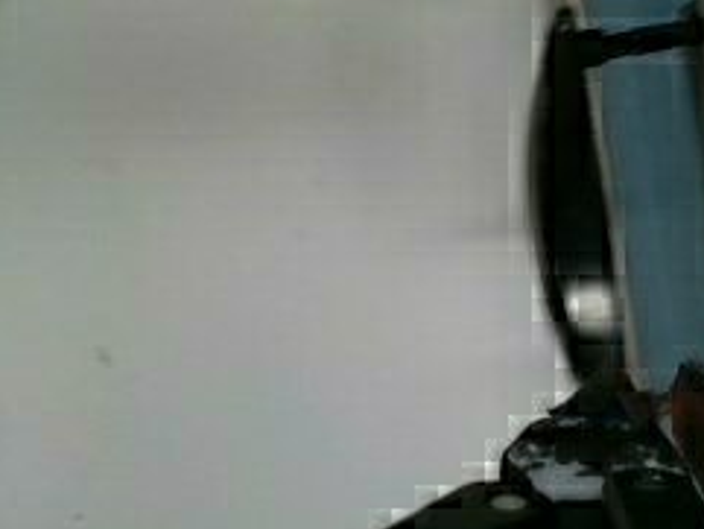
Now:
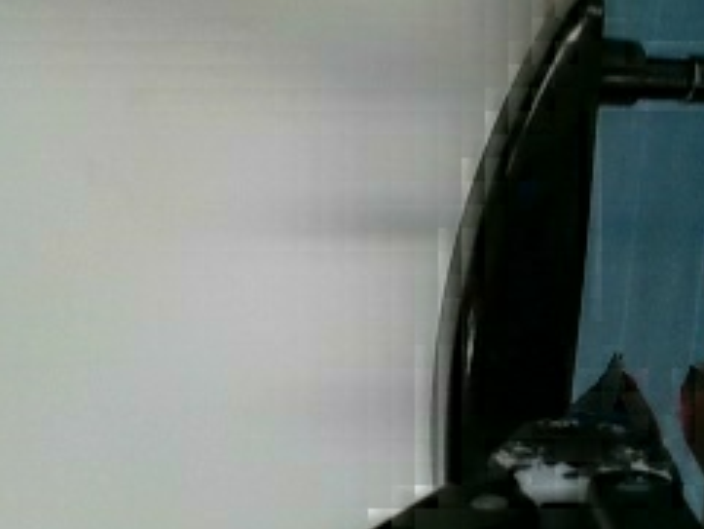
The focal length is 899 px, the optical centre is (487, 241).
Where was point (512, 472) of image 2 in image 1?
on the gripper
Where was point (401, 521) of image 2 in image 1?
on the gripper
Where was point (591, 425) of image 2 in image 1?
on the gripper
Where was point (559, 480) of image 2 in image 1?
on the gripper
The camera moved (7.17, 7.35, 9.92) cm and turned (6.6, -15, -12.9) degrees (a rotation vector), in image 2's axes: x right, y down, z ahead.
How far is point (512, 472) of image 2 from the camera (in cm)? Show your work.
Match in image 1: it moves with the camera, so can't triangulate
Depth by eye ≈ 12.2 cm
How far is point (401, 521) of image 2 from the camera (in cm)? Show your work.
Match in image 1: it moves with the camera, so can't triangulate
Depth by eye ≈ 11.1 cm
